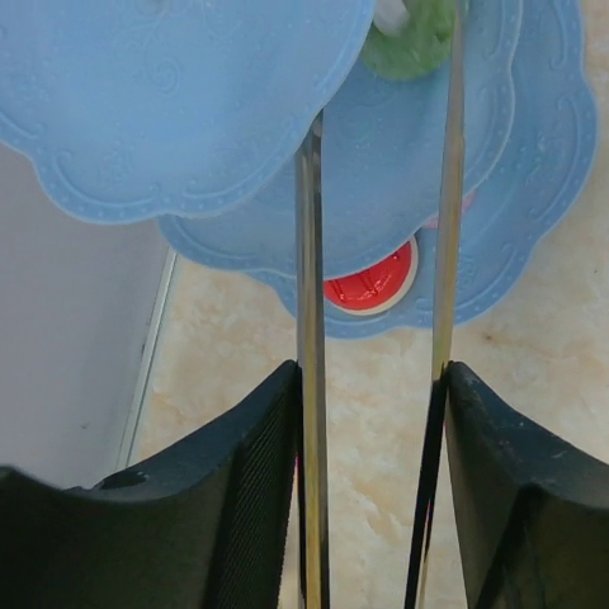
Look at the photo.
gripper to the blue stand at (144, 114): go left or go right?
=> left
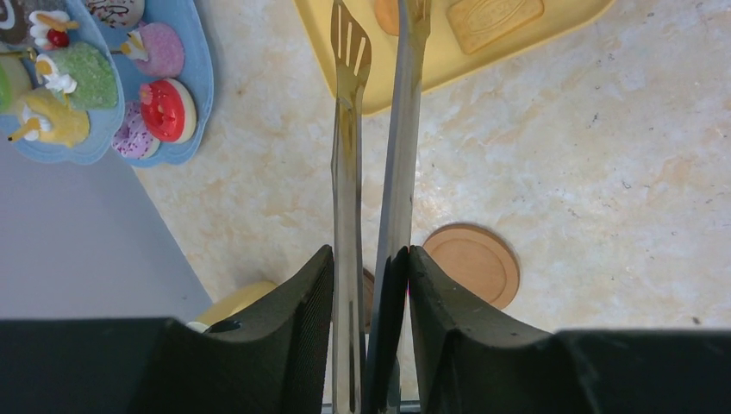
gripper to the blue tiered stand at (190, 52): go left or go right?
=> left
